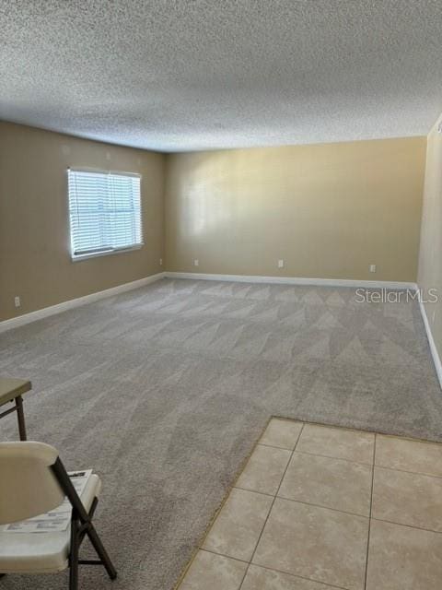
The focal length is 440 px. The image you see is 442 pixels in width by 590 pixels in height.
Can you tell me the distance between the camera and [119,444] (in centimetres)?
262

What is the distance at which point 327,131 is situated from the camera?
574cm

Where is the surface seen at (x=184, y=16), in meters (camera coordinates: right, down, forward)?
(-0.18, -1.38, 2.16)

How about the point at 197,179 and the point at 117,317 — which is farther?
the point at 197,179

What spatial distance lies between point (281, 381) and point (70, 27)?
273cm

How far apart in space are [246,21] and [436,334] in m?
3.00

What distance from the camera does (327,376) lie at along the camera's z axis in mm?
3594

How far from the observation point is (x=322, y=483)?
2211mm

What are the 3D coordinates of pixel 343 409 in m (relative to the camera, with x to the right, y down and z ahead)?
(0.84, 0.79, 3.01)

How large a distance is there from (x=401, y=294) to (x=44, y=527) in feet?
20.6

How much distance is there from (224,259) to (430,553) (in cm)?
654

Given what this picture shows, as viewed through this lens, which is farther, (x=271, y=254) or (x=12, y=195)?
(x=271, y=254)

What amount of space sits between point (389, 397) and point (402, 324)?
2071 millimetres

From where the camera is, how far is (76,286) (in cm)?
606

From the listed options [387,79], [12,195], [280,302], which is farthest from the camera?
[280,302]

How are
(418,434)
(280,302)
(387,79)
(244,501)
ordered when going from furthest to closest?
1. (280,302)
2. (387,79)
3. (418,434)
4. (244,501)

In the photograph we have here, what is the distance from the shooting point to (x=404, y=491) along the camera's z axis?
2133mm

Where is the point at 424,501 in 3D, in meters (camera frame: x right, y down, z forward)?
(0.96, 0.97, 2.06)

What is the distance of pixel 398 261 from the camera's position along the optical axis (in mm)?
7008

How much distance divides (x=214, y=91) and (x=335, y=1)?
1725 mm

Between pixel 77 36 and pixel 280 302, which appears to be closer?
pixel 77 36

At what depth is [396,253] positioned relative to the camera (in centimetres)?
699

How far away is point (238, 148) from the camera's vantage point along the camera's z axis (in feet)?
24.7
